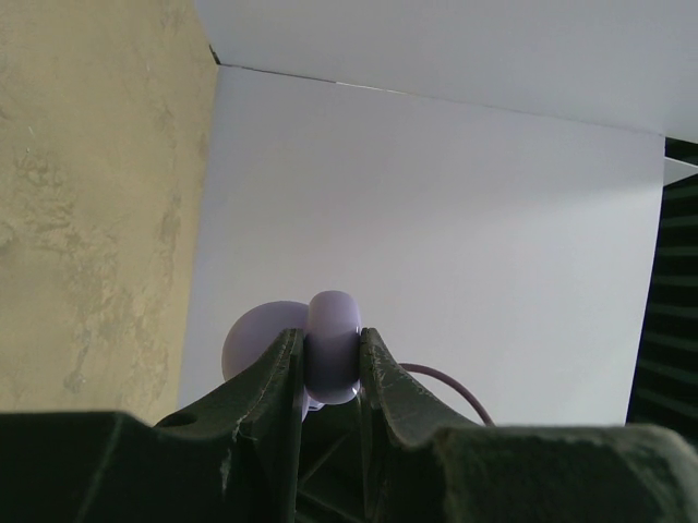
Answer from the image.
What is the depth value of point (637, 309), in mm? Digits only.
892
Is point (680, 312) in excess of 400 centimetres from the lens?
No.
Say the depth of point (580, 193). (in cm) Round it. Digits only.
86
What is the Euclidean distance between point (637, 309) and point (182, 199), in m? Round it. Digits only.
0.92
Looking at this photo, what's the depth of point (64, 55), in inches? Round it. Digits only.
12
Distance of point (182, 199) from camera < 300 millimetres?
No.
